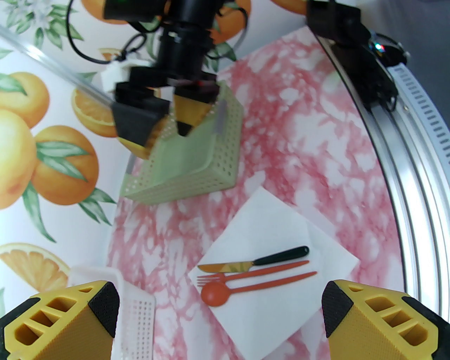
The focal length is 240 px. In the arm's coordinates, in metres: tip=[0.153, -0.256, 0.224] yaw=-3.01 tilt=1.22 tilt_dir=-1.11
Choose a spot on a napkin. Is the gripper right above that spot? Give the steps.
Napkin: at (258, 320)
Going straight down, the gripper lands at: (331, 299)
Gap right in the picture ≈ -0.102 m
Gap up in the picture ≈ -0.011 m
Picture right, in the arm's axes = (cos(yaw), sin(yaw)) = (cos(-3.01), sin(-3.01)) = (-0.991, -0.131)
Picture up, in the arm's axes = (-sin(yaw), cos(yaw)) = (0.131, -0.991)
Move = gap right * picture right + gap up * picture up = -0.102 * (-0.991, -0.131) + (-0.011) * (0.131, -0.991) = (0.100, 0.024) m
Goal = tip + move = (0.153, -0.256) + (0.100, 0.024) = (0.253, -0.232) m
Distance to move = sqrt(0.100^2 + 0.024^2) = 0.103 m
Lined up (within 0.02 m)? 0.103 >= 0.02, so no
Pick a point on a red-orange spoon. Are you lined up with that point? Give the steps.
Red-orange spoon: at (216, 293)
Going straight down, the gripper lands at: (331, 299)
Gap right in the picture ≈ -0.160 m
Gap up in the picture ≈ 0.037 m
Picture right, in the arm's axes = (cos(yaw), sin(yaw)) = (cos(-3.01), sin(-3.01)) = (-0.991, -0.131)
Picture up, in the arm's axes = (-sin(yaw), cos(yaw)) = (0.131, -0.991)
Move = gap right * picture right + gap up * picture up = -0.160 * (-0.991, -0.131) + 0.037 * (0.131, -0.991) = (0.163, -0.016) m
Goal = tip + move = (0.153, -0.256) + (0.163, -0.016) = (0.316, -0.272) m
Distance to move = sqrt(0.163^2 + (-0.016)^2) = 0.164 m
Lined up (within 0.02 m)? 0.164 >= 0.02, so no
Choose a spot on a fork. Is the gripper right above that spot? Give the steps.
Fork: at (202, 280)
Going straight down, the gripper lands at: (331, 299)
Gap right in the picture ≈ -0.198 m
Gap up in the picture ≈ 0.064 m
Picture right, in the arm's axes = (cos(yaw), sin(yaw)) = (cos(-3.01), sin(-3.01)) = (-0.991, -0.131)
Picture up, in the arm's axes = (-sin(yaw), cos(yaw)) = (0.131, -0.991)
Move = gap right * picture right + gap up * picture up = -0.198 * (-0.991, -0.131) + 0.064 * (0.131, -0.991) = (0.205, -0.037) m
Goal = tip + move = (0.153, -0.256) + (0.205, -0.037) = (0.358, -0.293) m
Distance to move = sqrt(0.205^2 + (-0.037)^2) = 0.208 m
Lined up (within 0.02 m)? 0.208 >= 0.02, so no
